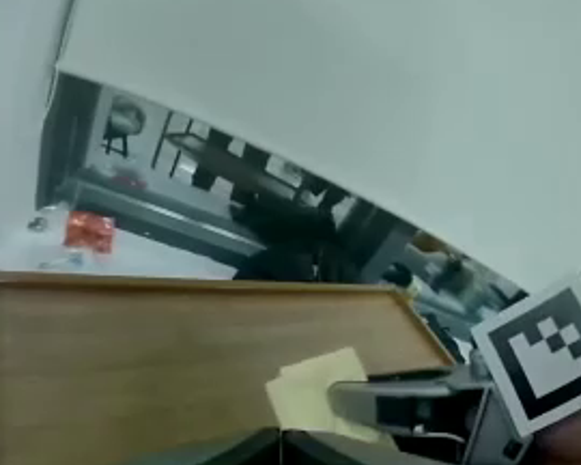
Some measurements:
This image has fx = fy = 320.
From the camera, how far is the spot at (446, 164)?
About 73.7 centimeters
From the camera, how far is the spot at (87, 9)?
About 47.9 centimeters
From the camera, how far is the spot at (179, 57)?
About 55.4 centimeters
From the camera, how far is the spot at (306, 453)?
About 8.1 centimeters
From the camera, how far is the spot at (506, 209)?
About 82.6 centimeters
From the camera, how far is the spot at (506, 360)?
About 14.2 centimeters
